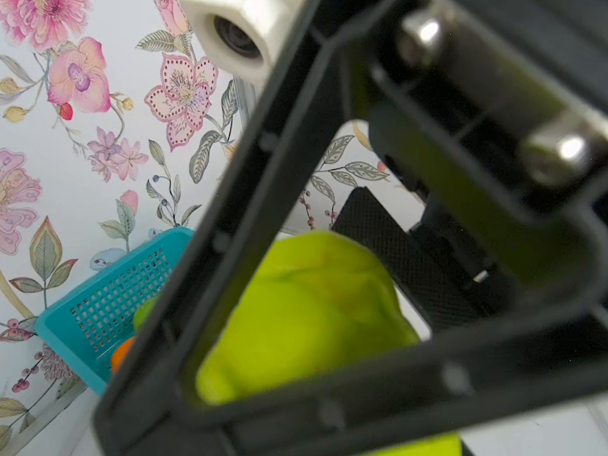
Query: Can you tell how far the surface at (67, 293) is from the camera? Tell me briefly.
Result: Roughly 587mm.
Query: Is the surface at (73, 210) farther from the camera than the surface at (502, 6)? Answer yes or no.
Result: Yes.
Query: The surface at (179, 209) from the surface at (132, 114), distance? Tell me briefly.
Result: 189mm
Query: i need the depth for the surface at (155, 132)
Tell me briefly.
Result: About 649mm.
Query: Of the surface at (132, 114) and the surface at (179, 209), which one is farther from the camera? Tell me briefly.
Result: It's the surface at (179, 209).
